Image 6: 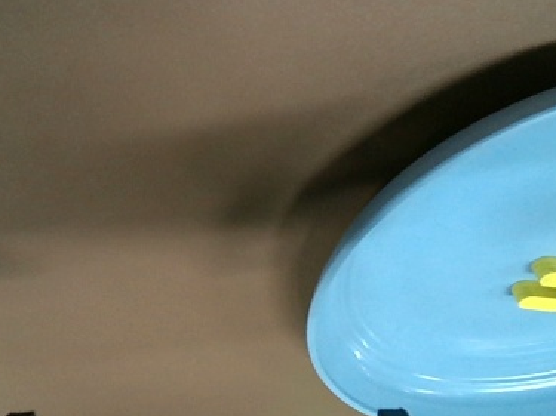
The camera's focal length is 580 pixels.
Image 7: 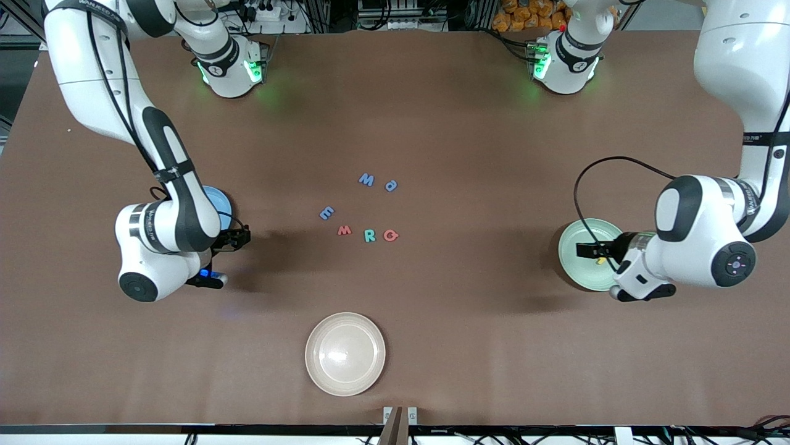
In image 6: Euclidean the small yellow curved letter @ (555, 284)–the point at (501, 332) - 4.3 centimeters
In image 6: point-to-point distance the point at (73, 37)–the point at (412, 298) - 15.8 centimeters
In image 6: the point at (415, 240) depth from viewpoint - 20.7 centimeters
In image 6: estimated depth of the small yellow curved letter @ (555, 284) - 21.9 centimeters
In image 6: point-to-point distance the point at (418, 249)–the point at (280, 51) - 9.5 centimeters
